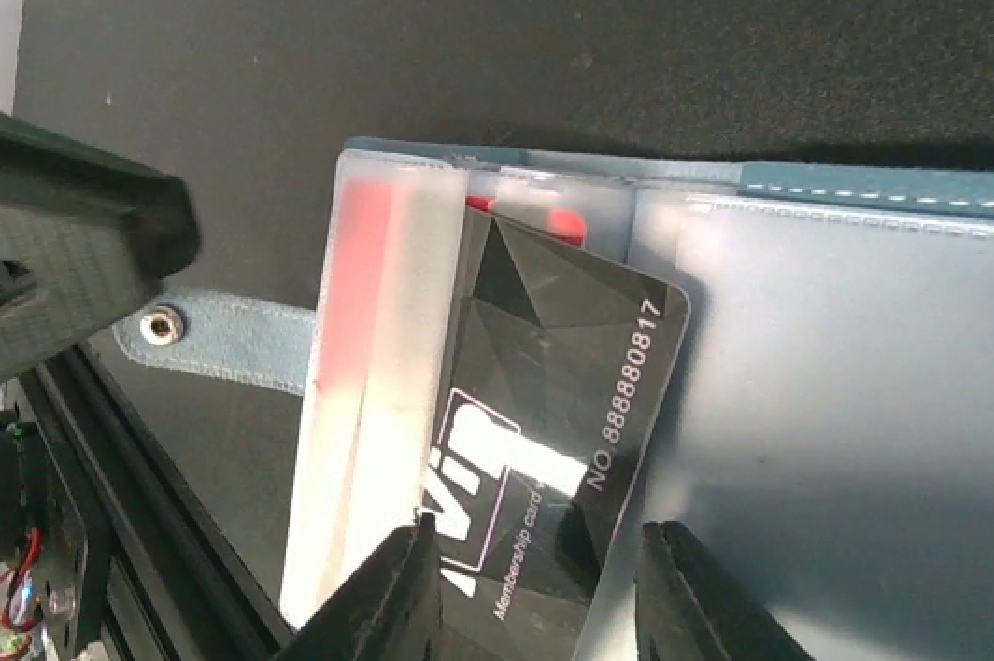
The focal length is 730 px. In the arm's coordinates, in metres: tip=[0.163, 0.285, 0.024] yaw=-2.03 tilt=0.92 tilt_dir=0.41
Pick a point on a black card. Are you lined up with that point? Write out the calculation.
Black card: at (565, 338)
Going straight down, the gripper lands at: (579, 552)
Gap right in the picture ≈ 0.000 m
Gap up in the picture ≈ 0.029 m
Picture right, in the arm's axes = (cos(yaw), sin(yaw)) = (cos(-2.03), sin(-2.03)) = (-0.443, -0.896)
Picture up, in the arm's axes = (-sin(yaw), cos(yaw)) = (0.896, -0.443)
Move = gap right × picture right + gap up × picture up = 0.000 × (-0.443, -0.896) + 0.029 × (0.896, -0.443) = (0.026, -0.013) m
Goal = tip + move = (0.163, 0.285) + (0.026, -0.013) = (0.189, 0.272) m
Length of the move = √(0.026² + (-0.013)²) = 0.029 m
Lined up (within 0.02 m)? 0.029 ≥ 0.02, so no
